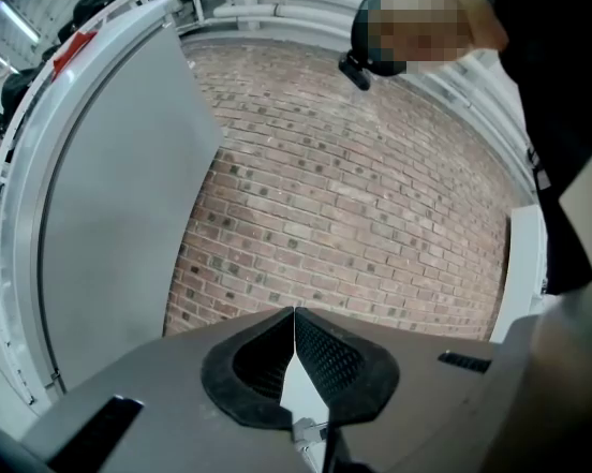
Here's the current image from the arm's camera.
In three-dimensional space, how far apart are point (158, 320) and point (152, 234)?
=> Approximately 37.8 centimetres
Please compute the straight-line distance between point (277, 113) and point (156, 319).
=> Approximately 105.4 centimetres
dist point (357, 122) to point (260, 176)?
=> Approximately 57.4 centimetres
please estimate depth for point (260, 176)
=> Approximately 65.0 centimetres
Where along the depth axis is point (156, 319), counting from the camera?
=> Approximately 46.8 centimetres
Point (152, 234) is how far from the camera?
=> Approximately 38.5 centimetres
Estimate depth: point (223, 227).
=> Approximately 63.1 centimetres
how far away is point (277, 113) from the camera in this shot
=> Approximately 66.7 centimetres
